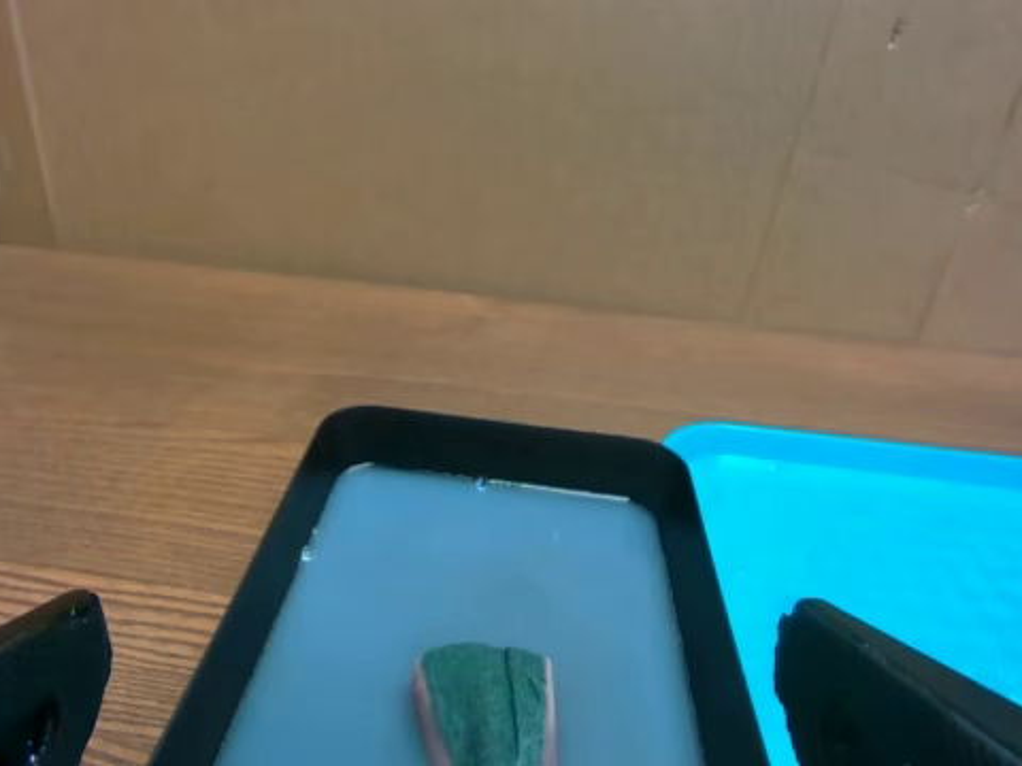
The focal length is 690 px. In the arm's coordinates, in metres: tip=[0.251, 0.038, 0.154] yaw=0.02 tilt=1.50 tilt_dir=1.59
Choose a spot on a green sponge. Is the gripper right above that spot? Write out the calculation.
Green sponge: at (482, 684)
Going straight down, the gripper lands: below the picture
Gap right in the picture ≈ 0.023 m
Gap up in the picture ≈ 0.094 m
Picture right, in the arm's axes = (cos(yaw), sin(yaw)) = (cos(0.02), sin(0.02)) = (1.000, 0.020)
Picture up, in the arm's axes = (-sin(yaw), cos(yaw)) = (-0.020, 1.000)
Move = gap right · picture right + gap up · picture up = 0.023 · (1.000, 0.020) + 0.094 · (-0.020, 1.000) = (0.021, 0.094) m
Target = tip + move = (0.251, 0.038) + (0.021, 0.094) = (0.272, 0.132) m
Length of the move = √(0.021² + 0.094²) = 0.096 m
Lined up (within 0.02 m)? 0.096 ≥ 0.02, so no
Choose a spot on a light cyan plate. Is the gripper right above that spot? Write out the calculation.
Light cyan plate: at (957, 543)
Going straight down, the gripper lands: below the picture
Gap right in the picture ≈ 0.282 m
Gap up in the picture ≈ 0.209 m
Picture right, in the arm's axes = (cos(yaw), sin(yaw)) = (cos(0.02), sin(0.02)) = (1.000, 0.020)
Picture up, in the arm's axes = (-sin(yaw), cos(yaw)) = (-0.020, 1.000)
Move = gap right · picture right + gap up · picture up = 0.282 · (1.000, 0.020) + 0.209 · (-0.020, 1.000) = (0.278, 0.215) m
Target = tip + move = (0.251, 0.038) + (0.278, 0.215) = (0.529, 0.253) m
Length of the move = √(0.278² + 0.215²) = 0.351 m
Lined up (within 0.02 m)? 0.351 ≥ 0.02, so no
